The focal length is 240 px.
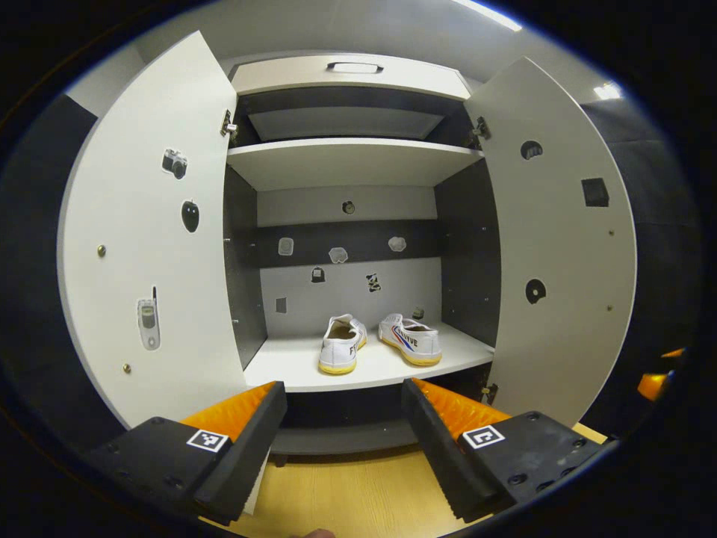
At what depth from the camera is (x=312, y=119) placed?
17.69 inches

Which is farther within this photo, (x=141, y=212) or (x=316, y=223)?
(x=316, y=223)

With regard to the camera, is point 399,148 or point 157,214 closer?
point 157,214

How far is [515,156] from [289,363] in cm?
57.0

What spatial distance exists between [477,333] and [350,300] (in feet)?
1.08

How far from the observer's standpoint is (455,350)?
420mm

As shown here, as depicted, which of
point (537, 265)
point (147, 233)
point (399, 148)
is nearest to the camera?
point (147, 233)

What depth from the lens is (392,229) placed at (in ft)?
2.02

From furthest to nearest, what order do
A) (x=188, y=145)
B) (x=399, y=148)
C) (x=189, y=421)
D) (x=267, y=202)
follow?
1. (x=267, y=202)
2. (x=399, y=148)
3. (x=188, y=145)
4. (x=189, y=421)

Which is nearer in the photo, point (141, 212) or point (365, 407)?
point (141, 212)

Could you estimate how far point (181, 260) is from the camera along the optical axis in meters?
0.20

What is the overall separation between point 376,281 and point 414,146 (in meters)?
0.38

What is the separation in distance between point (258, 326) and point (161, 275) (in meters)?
0.38

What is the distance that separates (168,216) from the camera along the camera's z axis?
0.556ft

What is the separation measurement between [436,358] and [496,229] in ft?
0.90

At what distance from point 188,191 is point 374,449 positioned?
561 millimetres

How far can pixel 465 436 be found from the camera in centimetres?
6.6

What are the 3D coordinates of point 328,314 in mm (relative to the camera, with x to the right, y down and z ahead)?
(-78, 136, 608)

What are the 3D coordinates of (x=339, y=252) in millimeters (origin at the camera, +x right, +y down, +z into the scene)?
(-48, -48, 602)

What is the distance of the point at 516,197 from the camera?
0.30 metres

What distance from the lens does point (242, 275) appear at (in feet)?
1.39

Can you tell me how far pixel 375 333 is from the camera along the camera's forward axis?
56.9 centimetres

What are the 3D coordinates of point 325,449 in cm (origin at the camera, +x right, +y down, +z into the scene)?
(-5.6, 40.0, 33.5)
